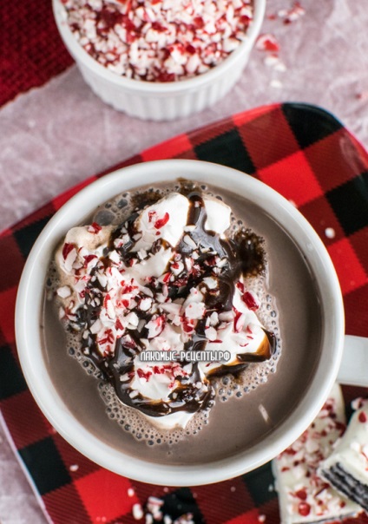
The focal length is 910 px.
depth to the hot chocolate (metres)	0.273
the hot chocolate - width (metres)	0.088
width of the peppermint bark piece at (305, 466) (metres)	0.036
